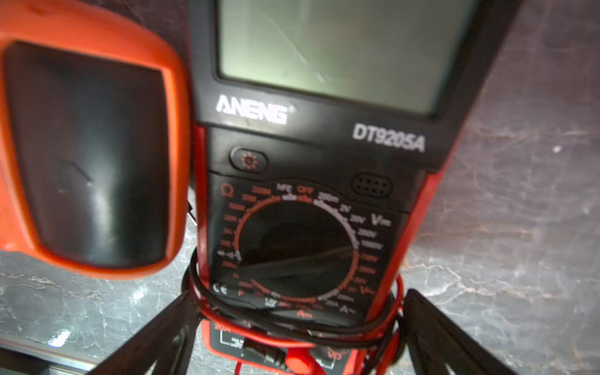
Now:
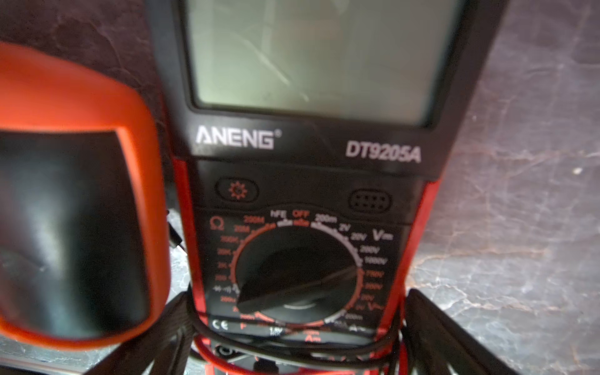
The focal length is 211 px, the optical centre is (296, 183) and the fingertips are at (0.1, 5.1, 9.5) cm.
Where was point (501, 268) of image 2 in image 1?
[492, 249]
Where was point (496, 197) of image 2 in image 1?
[482, 174]
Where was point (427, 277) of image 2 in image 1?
[421, 256]
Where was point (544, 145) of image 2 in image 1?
[523, 123]
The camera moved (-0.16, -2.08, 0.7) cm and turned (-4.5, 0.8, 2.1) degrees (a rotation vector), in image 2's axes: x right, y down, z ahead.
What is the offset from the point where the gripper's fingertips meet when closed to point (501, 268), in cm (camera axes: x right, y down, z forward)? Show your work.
In image 1: (492, 249)
Lens distortion: small
Without the rotation = (492, 249) rotated by (4.5, -0.8, -2.1) degrees = (485, 224)
Disparity in y = 224 - 268 = -44 px
Pixels from centre = 224 - 183 = 41 px
Depth = (focal length · move down - pixels from centre · move ahead) / disparity = (211 · (-2.08) - 41 · 0.7) / (-44) = (-438.88 - 28.7) / (-44) = -467.58 / (-44) = 10.6 cm
Right of the camera ≈ 10.3 cm
Down from the camera ≈ 4.0 cm
From the fingertips = (right, down, depth) - fingertips = (10.3, 4.0, 10.6) - (0.1, 5.1, 9.5) = (10.2, -1.1, 1.1) cm
Between the fingers? no
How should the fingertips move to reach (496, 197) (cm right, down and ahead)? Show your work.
In image 1: (482, 174)
Lens distortion: small
Without the rotation = (482, 174) rotated by (4.5, -0.8, -2.1) degrees = (477, 151)
Disparity in y = 151 - 197 = -46 px
Pixels from centre = 151 - 183 = -32 px
Depth = (focal length · move down - pixels from centre · move ahead) / disparity = (211 · (-2.08) - (-32) · 0.7) / (-46) = (-438.88 - (-22.4)) / (-46) = -416.48 / (-46) = 9.1 cm
Right of the camera = (x - centre x) · depth / focal length = (496 - 296) · 9.1 / 211 = 8.6 cm
Down from the camera = (y - centre y) · depth / focal length = (197 - 183) · 9.1 / 211 = 0.6 cm
From the fingertips = (right, down, depth) - fingertips = (8.6, 0.6, 9.1) - (0.1, 5.1, 9.5) = (8.5, -4.5, -0.4) cm
Between the fingers? no
